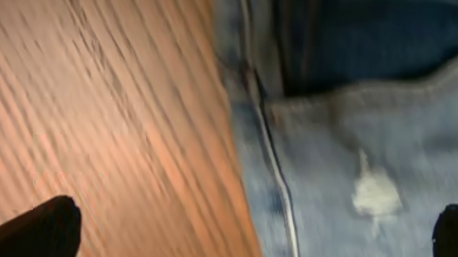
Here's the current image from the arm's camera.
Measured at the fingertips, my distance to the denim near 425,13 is 3.8 in.
